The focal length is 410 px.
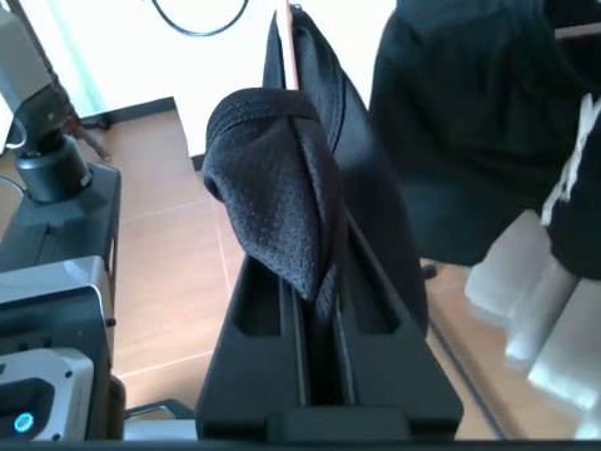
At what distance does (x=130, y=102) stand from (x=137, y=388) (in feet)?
6.133

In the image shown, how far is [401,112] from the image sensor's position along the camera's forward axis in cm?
50.9

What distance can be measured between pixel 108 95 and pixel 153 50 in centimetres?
41.4

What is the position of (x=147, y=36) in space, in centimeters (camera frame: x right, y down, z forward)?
(-86.6, -106.6, 219.8)

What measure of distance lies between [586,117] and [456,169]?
14.4cm

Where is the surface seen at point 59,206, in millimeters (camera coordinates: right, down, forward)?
(-333, -27, 529)

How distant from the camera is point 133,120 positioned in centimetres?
256.0

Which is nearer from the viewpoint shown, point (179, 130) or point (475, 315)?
point (475, 315)

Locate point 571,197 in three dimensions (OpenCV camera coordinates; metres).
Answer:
(0.338, -0.035, 0.520)

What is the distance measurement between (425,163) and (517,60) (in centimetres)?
15.3

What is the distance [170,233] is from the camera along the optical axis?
168.1 cm

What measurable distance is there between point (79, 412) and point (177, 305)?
1065 mm

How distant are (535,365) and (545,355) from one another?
6.4 cm

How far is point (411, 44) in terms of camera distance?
463 mm

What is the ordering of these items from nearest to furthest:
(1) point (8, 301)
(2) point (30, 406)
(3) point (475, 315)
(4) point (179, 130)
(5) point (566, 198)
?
(2) point (30, 406) → (1) point (8, 301) → (5) point (566, 198) → (3) point (475, 315) → (4) point (179, 130)

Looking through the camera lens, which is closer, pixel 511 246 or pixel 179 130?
pixel 511 246

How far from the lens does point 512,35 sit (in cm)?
43.6

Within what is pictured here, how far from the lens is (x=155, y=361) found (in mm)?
1226

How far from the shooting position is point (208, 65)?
177.1 centimetres

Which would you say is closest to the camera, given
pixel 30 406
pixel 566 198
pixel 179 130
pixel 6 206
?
pixel 30 406

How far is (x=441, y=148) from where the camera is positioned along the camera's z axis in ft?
1.712

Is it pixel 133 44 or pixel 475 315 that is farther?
pixel 133 44

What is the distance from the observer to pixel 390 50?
470mm
